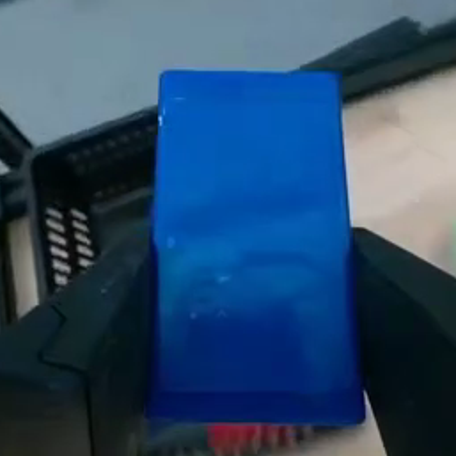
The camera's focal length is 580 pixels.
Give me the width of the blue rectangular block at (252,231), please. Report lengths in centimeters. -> 3.3 cm
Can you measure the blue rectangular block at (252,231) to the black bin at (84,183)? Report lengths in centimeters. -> 21.0 cm
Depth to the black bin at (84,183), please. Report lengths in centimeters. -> 29.8 cm
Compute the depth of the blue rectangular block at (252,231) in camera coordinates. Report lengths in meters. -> 0.099 m
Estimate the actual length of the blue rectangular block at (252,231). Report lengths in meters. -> 0.061 m
